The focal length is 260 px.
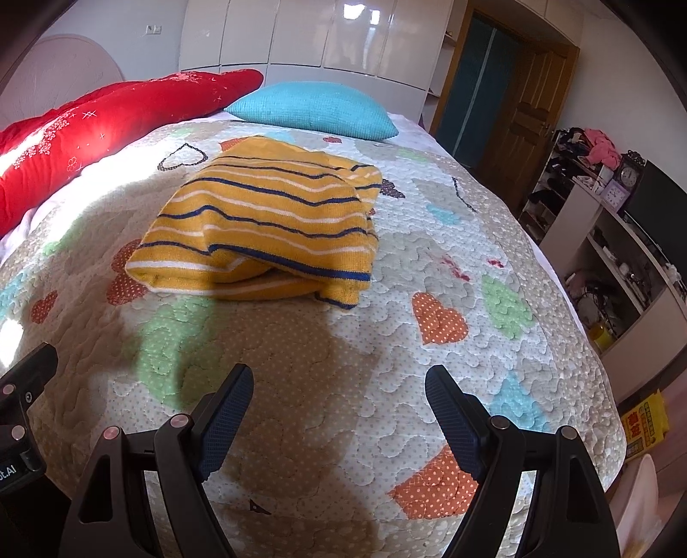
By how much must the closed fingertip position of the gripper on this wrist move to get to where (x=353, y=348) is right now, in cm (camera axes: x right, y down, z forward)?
(0.9, 0.2, 5.7)

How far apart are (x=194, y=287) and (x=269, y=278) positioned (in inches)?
2.41

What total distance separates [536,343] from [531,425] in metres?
0.098

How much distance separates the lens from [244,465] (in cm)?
12.2

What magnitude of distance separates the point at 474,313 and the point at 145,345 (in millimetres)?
282

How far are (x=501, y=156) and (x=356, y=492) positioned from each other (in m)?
3.238

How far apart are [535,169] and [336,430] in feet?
8.883

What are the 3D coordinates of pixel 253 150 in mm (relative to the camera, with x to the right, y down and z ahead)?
(-126, -214, 332)

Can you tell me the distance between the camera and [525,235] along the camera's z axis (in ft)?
1.238

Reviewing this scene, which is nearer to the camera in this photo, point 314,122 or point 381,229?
point 381,229

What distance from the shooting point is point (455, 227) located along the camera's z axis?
34.3cm

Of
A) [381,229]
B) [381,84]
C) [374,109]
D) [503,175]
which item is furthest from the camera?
[503,175]

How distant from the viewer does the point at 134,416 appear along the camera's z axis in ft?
0.386

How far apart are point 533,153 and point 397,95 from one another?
4.589 ft

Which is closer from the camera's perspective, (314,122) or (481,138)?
(314,122)

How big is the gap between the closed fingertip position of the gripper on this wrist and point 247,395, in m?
0.049

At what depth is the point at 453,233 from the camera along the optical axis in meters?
0.329

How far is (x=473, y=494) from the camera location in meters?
0.125

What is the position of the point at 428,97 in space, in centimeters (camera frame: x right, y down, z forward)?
(90.8, -200.9, 199.5)

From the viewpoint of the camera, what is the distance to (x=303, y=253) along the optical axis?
7.30 inches

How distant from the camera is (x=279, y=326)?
0.185m

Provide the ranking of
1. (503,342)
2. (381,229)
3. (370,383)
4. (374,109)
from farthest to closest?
1. (374,109)
2. (381,229)
3. (503,342)
4. (370,383)

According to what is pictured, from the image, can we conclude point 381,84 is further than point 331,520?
Yes

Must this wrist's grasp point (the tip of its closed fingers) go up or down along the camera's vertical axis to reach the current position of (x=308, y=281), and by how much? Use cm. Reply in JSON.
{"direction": "up", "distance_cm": 4.7}

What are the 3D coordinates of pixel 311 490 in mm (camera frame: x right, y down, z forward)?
(-16, 113, 122)

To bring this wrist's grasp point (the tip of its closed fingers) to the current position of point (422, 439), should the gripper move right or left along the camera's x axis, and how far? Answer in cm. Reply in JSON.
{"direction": "right", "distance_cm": 5.4}

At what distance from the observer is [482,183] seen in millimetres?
2516
